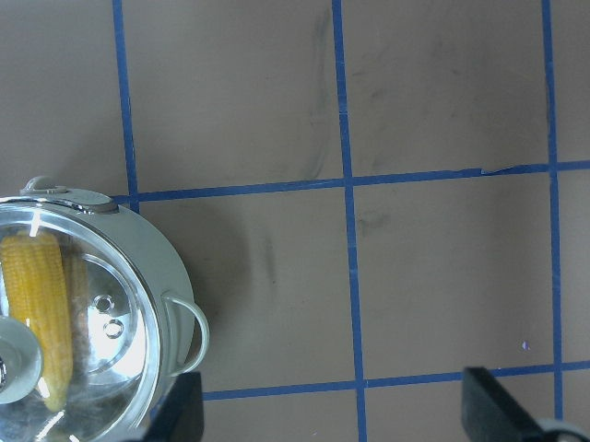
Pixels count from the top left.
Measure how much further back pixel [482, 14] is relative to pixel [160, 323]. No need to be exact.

12 centimetres

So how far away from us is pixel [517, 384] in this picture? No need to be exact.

51 centimetres

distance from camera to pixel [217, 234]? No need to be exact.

49 centimetres

